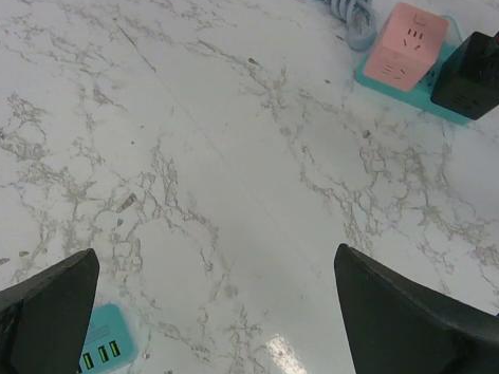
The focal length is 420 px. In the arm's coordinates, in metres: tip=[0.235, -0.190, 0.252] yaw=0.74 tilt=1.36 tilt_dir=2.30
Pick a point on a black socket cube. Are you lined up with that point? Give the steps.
Black socket cube: at (475, 83)
Where the gripper would land, going straight down: (195, 354)
Error right in the picture ~ 0.279 m
Error up in the picture ~ 0.255 m
Picture right, in the arm's axes = (cos(yaw), sin(yaw)) = (cos(0.74), sin(0.74)) = (0.738, 0.674)
Picture up, in the arm's axes = (-sin(yaw), cos(yaw)) = (-0.674, 0.738)
Move = error right * picture right + error up * picture up = 0.279 * (0.738, 0.674) + 0.255 * (-0.674, 0.738) = (0.034, 0.376) m
New position = tip + move = (0.235, -0.190) + (0.034, 0.376) = (0.269, 0.186) m
Length of the move = sqrt(0.034**2 + 0.376**2) = 0.378 m
Lined up (within 0.02 m)? 0.378 >= 0.02, so no
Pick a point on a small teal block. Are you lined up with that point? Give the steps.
Small teal block: at (109, 349)
Where the gripper would land, going straight down: (195, 354)
Error right in the picture ~ -0.069 m
Error up in the picture ~ -0.002 m
Picture right, in the arm's axes = (cos(yaw), sin(yaw)) = (cos(0.74), sin(0.74)) = (0.738, 0.674)
Picture up, in the arm's axes = (-sin(yaw), cos(yaw)) = (-0.674, 0.738)
Move = error right * picture right + error up * picture up = -0.069 * (0.738, 0.674) + (-0.002) * (-0.674, 0.738) = (-0.050, -0.048) m
New position = tip + move = (0.235, -0.190) + (-0.050, -0.048) = (0.185, -0.238) m
Length of the move = sqrt((-0.050)**2 + (-0.048)**2) = 0.069 m
Lined up (within 0.02 m)? 0.069 >= 0.02, so no
